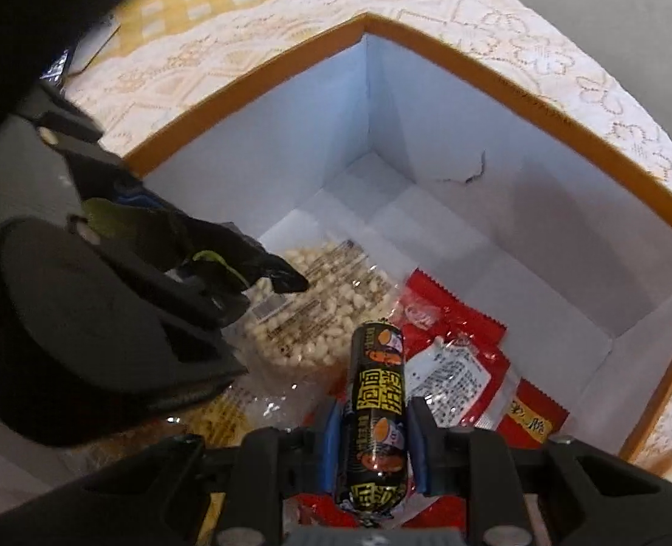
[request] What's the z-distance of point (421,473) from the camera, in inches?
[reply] 4 in
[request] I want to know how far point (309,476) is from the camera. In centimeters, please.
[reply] 9 cm
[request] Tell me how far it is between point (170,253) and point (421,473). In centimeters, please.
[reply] 12 cm
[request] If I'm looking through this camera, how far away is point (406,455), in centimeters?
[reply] 12 cm
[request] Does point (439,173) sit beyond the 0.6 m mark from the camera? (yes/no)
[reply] no
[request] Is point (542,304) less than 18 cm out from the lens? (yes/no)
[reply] no
